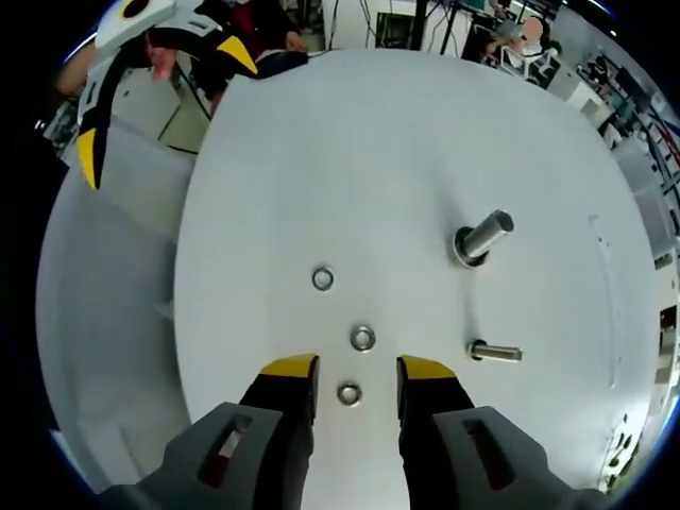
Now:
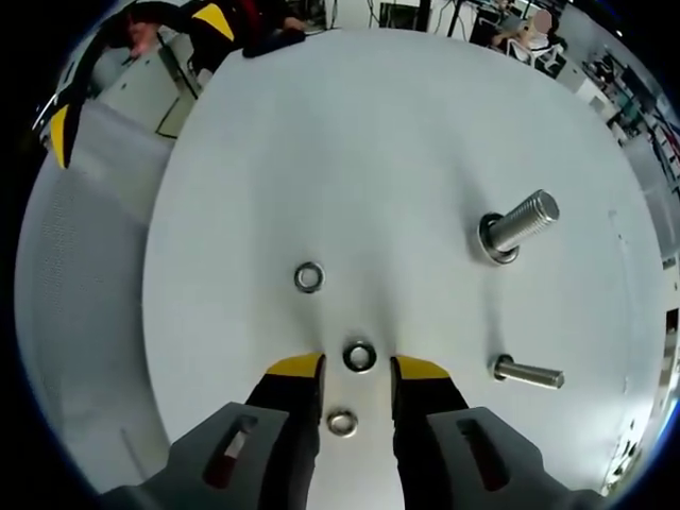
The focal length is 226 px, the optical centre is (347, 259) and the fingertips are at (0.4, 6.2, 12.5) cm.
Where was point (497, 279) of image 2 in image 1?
[472, 280]
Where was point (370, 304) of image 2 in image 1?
[370, 300]
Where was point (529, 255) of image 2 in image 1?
[501, 258]
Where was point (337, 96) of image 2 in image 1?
[338, 121]
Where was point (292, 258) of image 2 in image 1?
[307, 263]
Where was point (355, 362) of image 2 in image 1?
[359, 343]
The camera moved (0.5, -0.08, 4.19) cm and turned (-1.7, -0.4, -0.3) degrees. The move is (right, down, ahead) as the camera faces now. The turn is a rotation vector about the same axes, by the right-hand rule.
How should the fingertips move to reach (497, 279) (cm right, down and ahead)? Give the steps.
In image 1: (472, 280)
Lens distortion: too large to triangulate
Estimated depth ≈ 13.2 cm
Right of the camera ≈ 10.4 cm
Down from the camera ≈ 1.4 cm
From the fingertips = (right, down, depth) − fingertips = (10.4, 1.4, 13.2) − (0.4, 6.2, 12.5) = (10.0, -4.8, 0.7) cm
Between the fingers? no
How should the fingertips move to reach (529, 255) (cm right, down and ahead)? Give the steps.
In image 1: (501, 258)
Lens distortion: too large to triangulate
Estimated depth ≈ 13.5 cm
Right of the camera ≈ 14.3 cm
Down from the camera ≈ -0.3 cm
From the fingertips = (right, down, depth) − fingertips = (14.3, -0.3, 13.5) − (0.4, 6.2, 12.5) = (13.9, -6.5, 1.0) cm
Between the fingers? no
